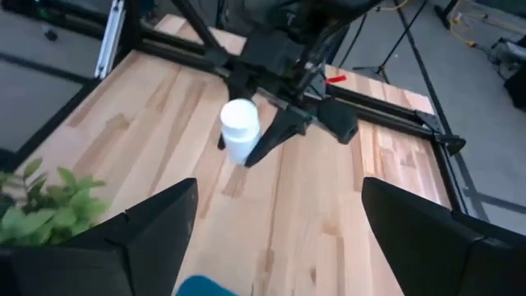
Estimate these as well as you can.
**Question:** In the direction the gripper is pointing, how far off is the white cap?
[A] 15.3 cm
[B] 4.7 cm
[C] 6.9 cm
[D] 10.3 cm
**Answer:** [A]

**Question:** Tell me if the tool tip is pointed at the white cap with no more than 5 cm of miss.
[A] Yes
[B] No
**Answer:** [A]

